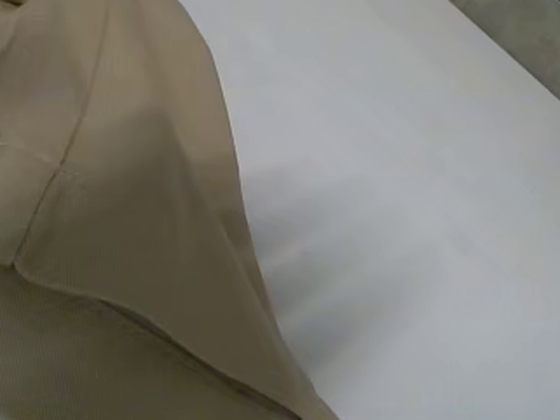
what's the real distance the surface at (x=353, y=54) to the surface at (x=435, y=298)
[A] 207 millimeters [B] 95 millimeters
A
Taking depth into account, what's the distance between the surface at (x=320, y=291) and the surface at (x=471, y=166)?
[A] 198 millimeters [B] 67 millimeters [C] 96 millimeters [D] 138 millimeters
A
What's the length of the vector from the surface at (x=377, y=300) to the surface at (x=424, y=215)?
[A] 34 millimeters [B] 54 millimeters [C] 85 millimeters [D] 133 millimeters
C
Is the surface at (x=450, y=166) more than 580 millimeters from where the picture was taken?
[A] Yes [B] No
B
How far from the camera would you say the surface at (x=353, y=54) is?
[A] 316 millimeters [B] 471 millimeters
B
Would you say the surface at (x=424, y=215) or the surface at (x=377, y=300) is farther from the camera?
[A] the surface at (x=424, y=215) [B] the surface at (x=377, y=300)
A
What distance is the surface at (x=471, y=166) from the camera at?
[A] 447 millimeters [B] 256 millimeters [C] 147 millimeters [D] 780 millimeters
A
I need to know if the surface at (x=320, y=291) is closer than 100 millimeters to the camera.
[A] No [B] Yes
A
